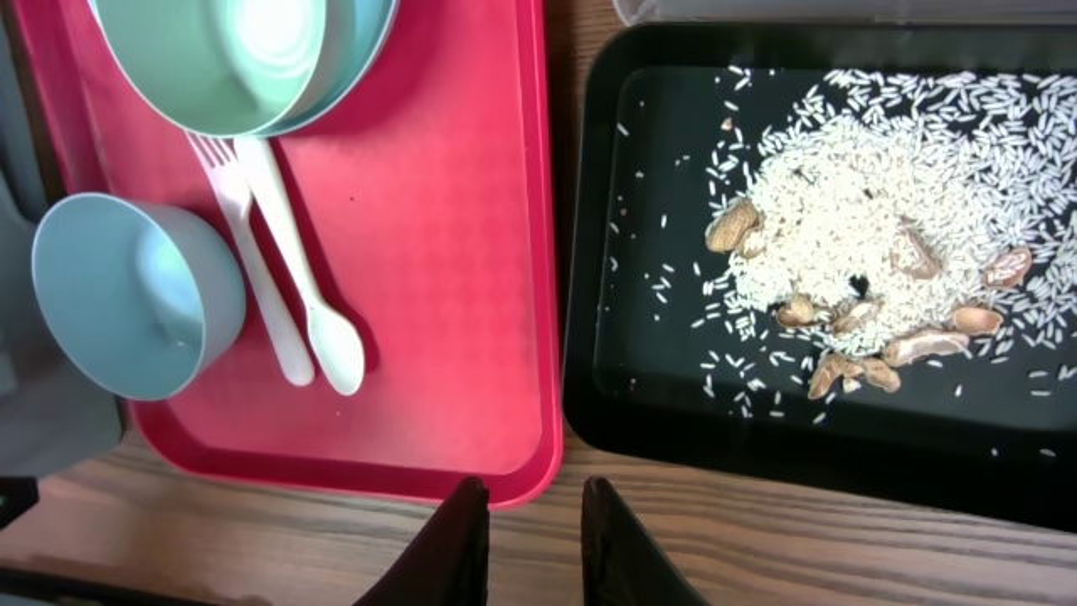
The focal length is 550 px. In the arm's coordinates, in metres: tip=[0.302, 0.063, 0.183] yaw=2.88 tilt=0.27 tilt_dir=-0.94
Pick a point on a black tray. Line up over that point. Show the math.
Black tray: pixel (926, 448)
Spot straight below the gripper: (615, 276)
Offset right in the image ~ 0.151 m
Offset up in the image ~ -0.076 m
Image right, in the arm's axes = (cos(yaw), sin(yaw)) = (cos(2.88), sin(2.88)) = (-0.966, 0.259)
Image up, in the arm's axes = (-sin(yaw), cos(yaw)) = (-0.259, -0.966)
Move = offset right * image right + offset up * image up = 0.151 * (-0.966, 0.259) + (-0.076) * (-0.259, -0.966) = (-0.126, 0.113) m
Goal = tip + move = (0.302, 0.063) + (-0.126, 0.113) = (0.176, 0.176) m
Length of the move = sqrt((-0.126)**2 + 0.113**2) = 0.169 m
Already lined up (within 0.02 m)? 0.169 >= 0.02, so no
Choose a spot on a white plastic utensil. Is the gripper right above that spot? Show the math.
White plastic utensil: pixel (330, 330)
Spot straight below the gripper: (615, 276)
Offset right in the image ~ -0.159 m
Offset up in the image ~ -0.039 m
Image right, in the arm's axes = (cos(yaw), sin(yaw)) = (cos(2.88), sin(2.88)) = (-0.966, 0.259)
Image up, in the arm's axes = (-sin(yaw), cos(yaw)) = (-0.259, -0.966)
Move = offset right * image right + offset up * image up = -0.159 * (-0.966, 0.259) + (-0.039) * (-0.259, -0.966) = (0.164, -0.004) m
Goal = tip + move = (0.302, 0.063) + (0.164, -0.004) = (0.466, 0.059) m
Length of the move = sqrt(0.164**2 + (-0.004)**2) = 0.164 m
Lined up (within 0.02 m)? 0.164 >= 0.02, so no
